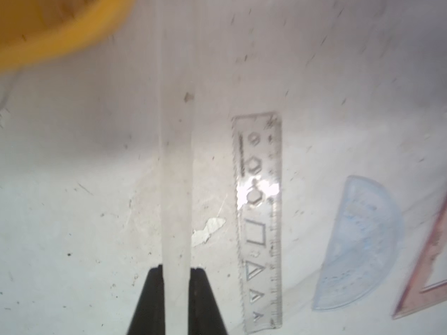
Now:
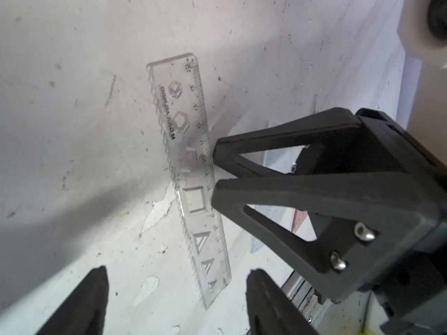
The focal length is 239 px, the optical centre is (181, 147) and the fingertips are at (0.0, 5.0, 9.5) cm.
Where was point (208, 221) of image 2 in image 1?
[264, 257]
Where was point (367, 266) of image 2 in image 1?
out of view
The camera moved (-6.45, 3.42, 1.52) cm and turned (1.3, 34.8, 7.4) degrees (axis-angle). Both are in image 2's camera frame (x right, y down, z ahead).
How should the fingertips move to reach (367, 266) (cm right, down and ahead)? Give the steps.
Same point in image 1: out of view, so can't triangulate
Depth by eye: about 10.7 cm
Right of the camera: about 8.4 cm
Down from the camera: about 5.0 cm
From the fingertips = (right, down, depth) - fingertips = (8.4, 5.0, 10.7) - (0.0, 5.0, 9.5) = (8.4, 0.0, 1.2) cm
Between the fingers? no
